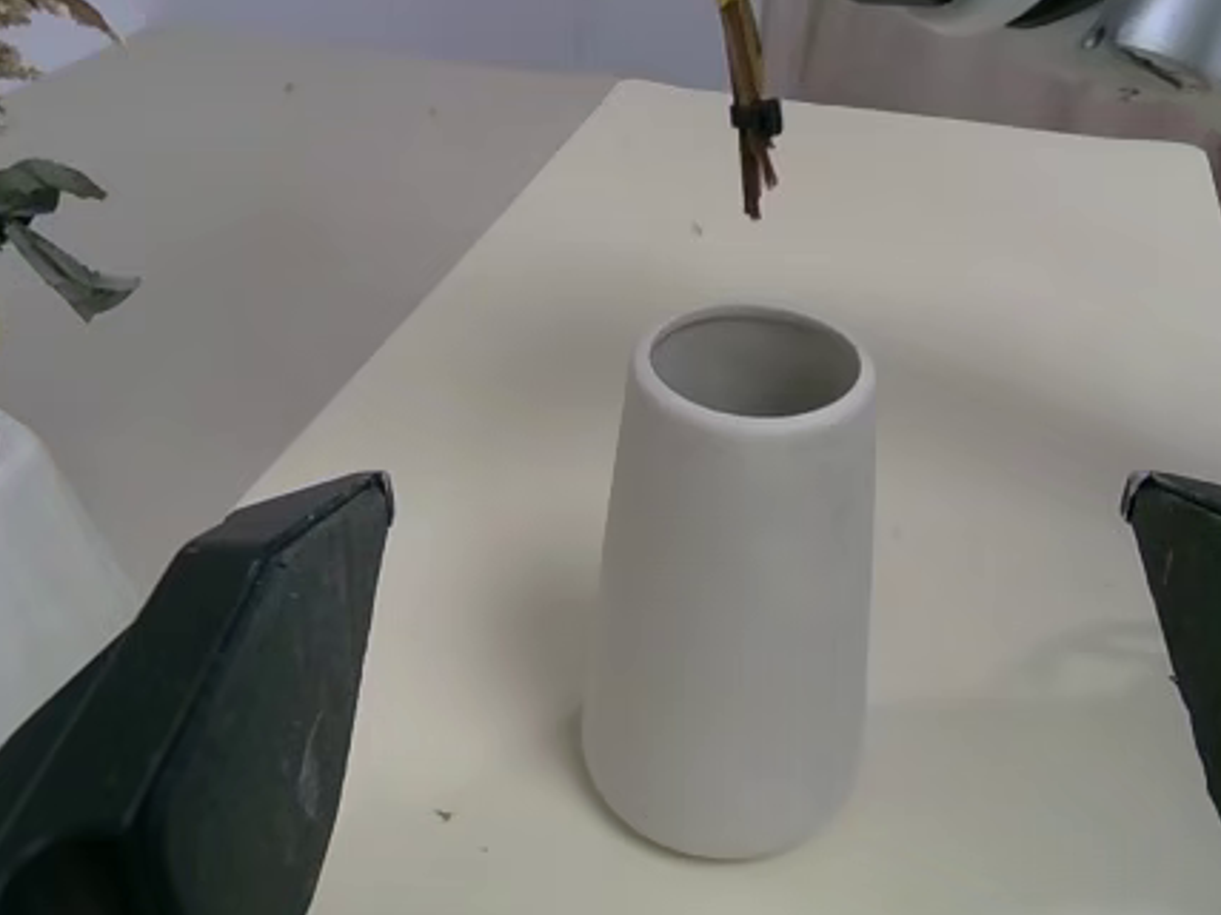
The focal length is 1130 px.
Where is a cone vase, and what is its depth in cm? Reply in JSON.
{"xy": [734, 580], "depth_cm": 25.2}
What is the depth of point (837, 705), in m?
0.286
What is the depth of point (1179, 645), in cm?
9.5
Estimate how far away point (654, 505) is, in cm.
25.1
